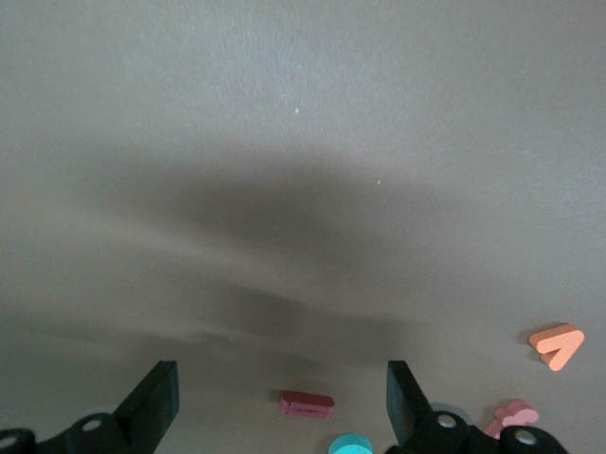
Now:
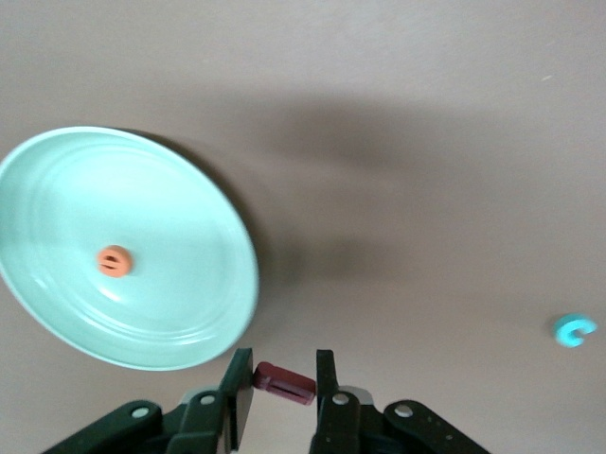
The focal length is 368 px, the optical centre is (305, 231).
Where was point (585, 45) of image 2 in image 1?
[341, 81]
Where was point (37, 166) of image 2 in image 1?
out of view
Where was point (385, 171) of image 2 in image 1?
[82, 207]
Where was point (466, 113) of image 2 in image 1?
[194, 140]
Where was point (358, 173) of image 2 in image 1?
[40, 204]
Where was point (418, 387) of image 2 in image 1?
out of view
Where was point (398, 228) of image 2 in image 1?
[105, 294]
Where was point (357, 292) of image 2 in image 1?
[47, 386]
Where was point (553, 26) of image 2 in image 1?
[301, 47]
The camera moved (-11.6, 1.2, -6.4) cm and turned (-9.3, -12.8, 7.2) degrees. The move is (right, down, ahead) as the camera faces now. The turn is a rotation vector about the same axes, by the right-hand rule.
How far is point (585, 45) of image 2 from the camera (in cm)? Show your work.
Same point in image 1: (341, 81)
Lens distortion: small
Without the rotation = (341, 81) rotated by (9.3, 12.8, -7.2) degrees = (408, -13)
Disparity in x = 408 - 585 = -177 px
Pixels from centre = 408 - 305 = 103 px
Depth = (focal length × move right - pixels from centre × move ahead) / disparity = (368 × (-11.6) - 103 × (-6.4)) / (-177) = (-4268.8 - (-659.2)) / (-177) = -3609.6 / (-177) = 20.4 cm
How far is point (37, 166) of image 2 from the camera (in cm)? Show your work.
Same point in image 1: out of view, so can't triangulate
Estimated depth ≈ 24.9 cm
